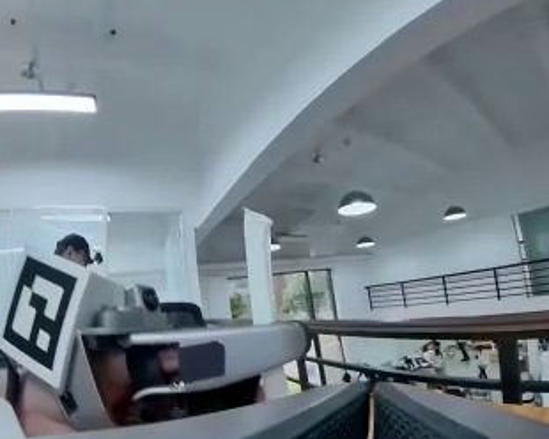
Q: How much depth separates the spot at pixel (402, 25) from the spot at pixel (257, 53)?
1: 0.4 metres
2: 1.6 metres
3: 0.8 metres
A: 2
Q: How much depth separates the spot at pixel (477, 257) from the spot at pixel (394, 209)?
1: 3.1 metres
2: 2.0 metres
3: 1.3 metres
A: 2
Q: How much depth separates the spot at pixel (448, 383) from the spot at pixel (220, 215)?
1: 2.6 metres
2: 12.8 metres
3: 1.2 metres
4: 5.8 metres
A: 1
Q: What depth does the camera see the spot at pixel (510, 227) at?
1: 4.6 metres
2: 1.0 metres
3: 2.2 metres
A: 1
